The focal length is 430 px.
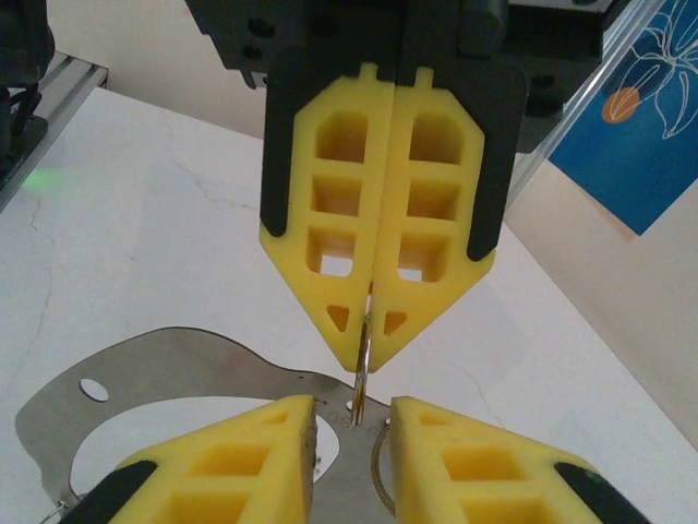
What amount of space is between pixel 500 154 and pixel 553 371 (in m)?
0.47

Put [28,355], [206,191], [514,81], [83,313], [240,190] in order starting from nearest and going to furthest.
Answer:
[514,81]
[28,355]
[83,313]
[206,191]
[240,190]

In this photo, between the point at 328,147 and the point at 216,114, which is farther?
the point at 216,114

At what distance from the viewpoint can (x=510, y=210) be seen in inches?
34.01

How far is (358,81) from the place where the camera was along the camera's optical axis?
0.279 feet

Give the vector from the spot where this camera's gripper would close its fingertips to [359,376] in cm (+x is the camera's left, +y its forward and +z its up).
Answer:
(-0.1, 0.1, 0.8)

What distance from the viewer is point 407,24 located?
0.08 meters

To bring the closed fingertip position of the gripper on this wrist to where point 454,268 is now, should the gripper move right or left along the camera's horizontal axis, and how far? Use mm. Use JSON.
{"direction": "right", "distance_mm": 21}

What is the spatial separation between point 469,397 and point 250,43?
35.9 cm

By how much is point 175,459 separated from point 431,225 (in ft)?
0.20

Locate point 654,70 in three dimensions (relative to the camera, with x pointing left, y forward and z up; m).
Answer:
(-0.475, 0.654, 0.295)

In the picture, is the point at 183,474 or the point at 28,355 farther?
the point at 28,355

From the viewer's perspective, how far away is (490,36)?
0.08 meters

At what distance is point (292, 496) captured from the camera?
64 mm

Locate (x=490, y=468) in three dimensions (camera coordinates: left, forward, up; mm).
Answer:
(-24, 72, -35)

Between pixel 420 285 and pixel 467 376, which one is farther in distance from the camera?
pixel 467 376

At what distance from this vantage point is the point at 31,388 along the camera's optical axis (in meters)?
0.24

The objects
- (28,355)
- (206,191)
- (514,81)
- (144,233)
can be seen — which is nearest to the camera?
(514,81)

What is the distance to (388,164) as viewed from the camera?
0.09 meters

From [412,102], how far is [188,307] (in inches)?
11.33

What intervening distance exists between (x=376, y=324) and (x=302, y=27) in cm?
6.7

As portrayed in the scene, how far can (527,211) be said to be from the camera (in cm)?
82.4

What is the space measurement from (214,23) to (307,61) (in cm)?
3.2

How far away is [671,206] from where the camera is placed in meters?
0.59

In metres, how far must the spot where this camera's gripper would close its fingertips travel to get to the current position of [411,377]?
0.30

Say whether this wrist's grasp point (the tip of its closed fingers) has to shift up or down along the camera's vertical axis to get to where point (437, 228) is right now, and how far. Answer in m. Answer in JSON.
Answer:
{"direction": "up", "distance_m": 0.041}

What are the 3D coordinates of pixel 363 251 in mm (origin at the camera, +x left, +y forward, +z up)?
(-4, 89, 2)
